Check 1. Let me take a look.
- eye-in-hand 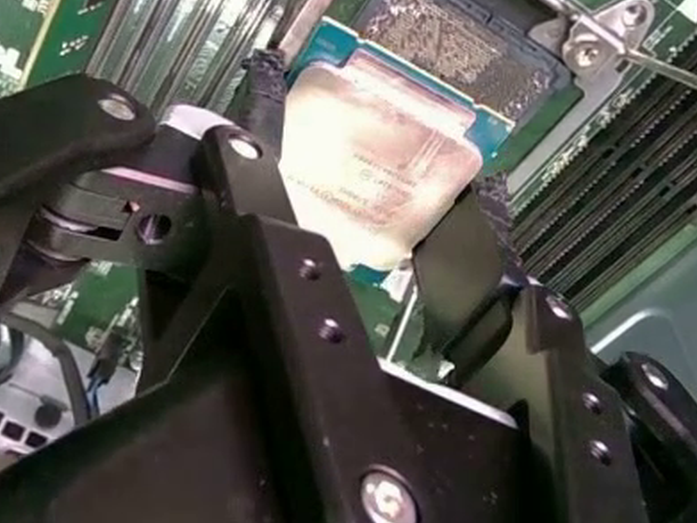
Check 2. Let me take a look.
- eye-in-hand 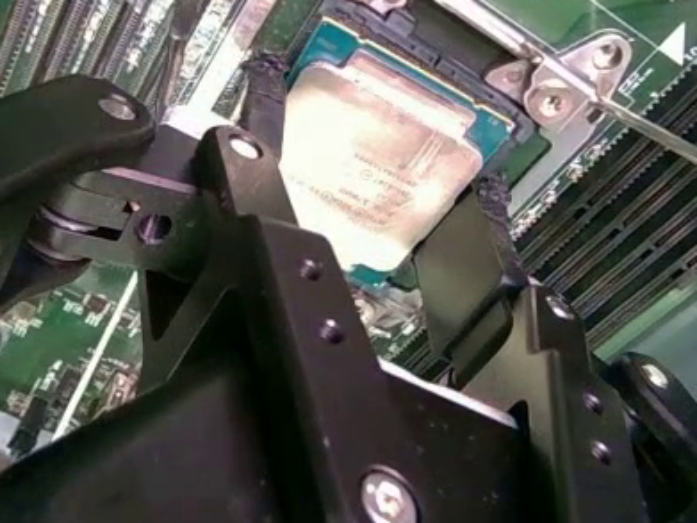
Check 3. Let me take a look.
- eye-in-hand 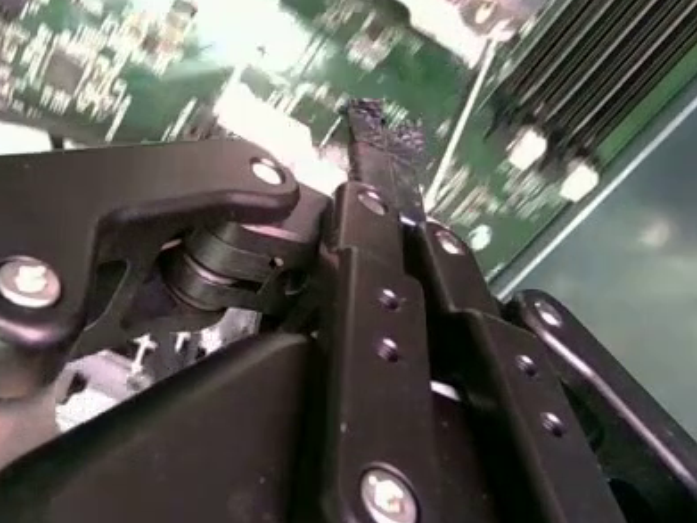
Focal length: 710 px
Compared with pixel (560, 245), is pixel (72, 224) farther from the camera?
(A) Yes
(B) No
(B) No
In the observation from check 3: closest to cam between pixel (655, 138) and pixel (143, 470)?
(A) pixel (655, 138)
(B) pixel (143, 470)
(B) pixel (143, 470)
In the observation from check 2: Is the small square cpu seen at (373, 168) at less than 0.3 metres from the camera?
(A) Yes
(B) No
(A) Yes
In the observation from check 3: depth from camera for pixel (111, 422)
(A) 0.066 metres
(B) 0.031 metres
(A) 0.066 metres
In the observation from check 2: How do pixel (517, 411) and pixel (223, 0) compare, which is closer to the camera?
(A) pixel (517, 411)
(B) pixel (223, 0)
(A) pixel (517, 411)
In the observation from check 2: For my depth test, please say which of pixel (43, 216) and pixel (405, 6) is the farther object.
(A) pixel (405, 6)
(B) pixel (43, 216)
(A) pixel (405, 6)
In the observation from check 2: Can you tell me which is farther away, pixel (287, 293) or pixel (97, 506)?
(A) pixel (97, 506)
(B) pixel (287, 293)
(B) pixel (287, 293)
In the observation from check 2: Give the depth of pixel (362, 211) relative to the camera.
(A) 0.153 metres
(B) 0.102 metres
(A) 0.153 metres
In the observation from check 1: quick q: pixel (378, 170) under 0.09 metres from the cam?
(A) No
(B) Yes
(A) No
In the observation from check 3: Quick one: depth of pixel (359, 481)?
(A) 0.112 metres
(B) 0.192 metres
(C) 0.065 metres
(C) 0.065 metres
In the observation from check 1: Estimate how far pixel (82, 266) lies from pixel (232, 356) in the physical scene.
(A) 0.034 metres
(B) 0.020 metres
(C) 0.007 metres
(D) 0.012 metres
(A) 0.034 metres
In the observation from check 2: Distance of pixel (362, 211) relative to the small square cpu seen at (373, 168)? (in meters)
0.011 metres
